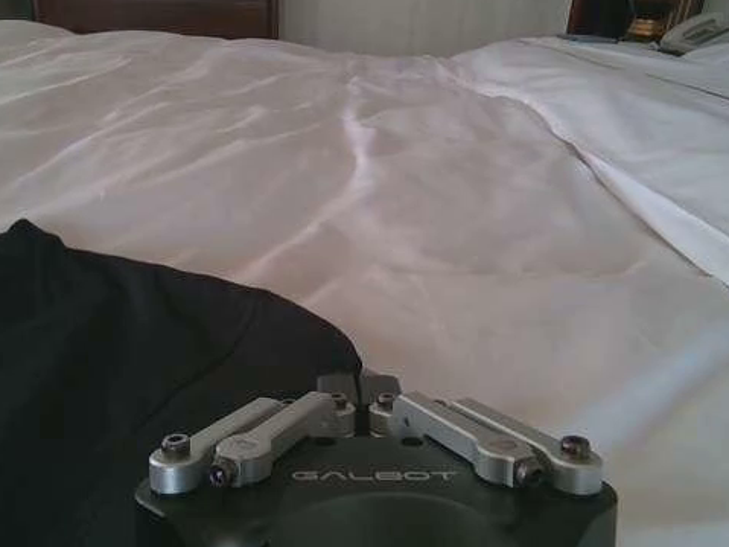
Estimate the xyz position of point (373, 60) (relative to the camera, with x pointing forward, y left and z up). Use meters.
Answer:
(1.330, -0.021, 0.482)

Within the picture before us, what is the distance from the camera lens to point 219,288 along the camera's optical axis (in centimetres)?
32.7

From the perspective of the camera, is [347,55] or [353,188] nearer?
[353,188]

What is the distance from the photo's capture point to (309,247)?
0.400 metres

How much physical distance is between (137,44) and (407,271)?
998 millimetres

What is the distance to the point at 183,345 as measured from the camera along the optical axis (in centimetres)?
28.1

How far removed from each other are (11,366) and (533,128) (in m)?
0.572

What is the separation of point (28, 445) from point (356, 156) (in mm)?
421

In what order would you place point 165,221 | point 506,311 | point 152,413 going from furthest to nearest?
point 165,221 → point 506,311 → point 152,413

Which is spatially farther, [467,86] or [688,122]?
[467,86]

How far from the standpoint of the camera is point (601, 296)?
0.333m

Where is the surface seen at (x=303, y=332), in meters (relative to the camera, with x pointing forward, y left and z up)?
(0.291, 0.030, -0.029)

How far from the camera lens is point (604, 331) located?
30.4 centimetres

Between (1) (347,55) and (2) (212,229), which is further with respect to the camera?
(1) (347,55)

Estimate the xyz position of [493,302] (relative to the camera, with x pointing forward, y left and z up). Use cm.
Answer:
(32.8, -7.0, -1.5)

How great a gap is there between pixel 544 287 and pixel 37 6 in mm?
2934

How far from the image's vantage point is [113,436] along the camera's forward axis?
225 millimetres

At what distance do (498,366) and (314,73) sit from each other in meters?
0.858

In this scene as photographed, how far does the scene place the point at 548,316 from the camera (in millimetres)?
315

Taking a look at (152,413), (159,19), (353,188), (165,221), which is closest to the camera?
(152,413)

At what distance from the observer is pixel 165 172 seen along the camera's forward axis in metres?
0.475

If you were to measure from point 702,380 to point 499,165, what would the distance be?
1.021ft

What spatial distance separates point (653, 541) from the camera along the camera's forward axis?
206mm
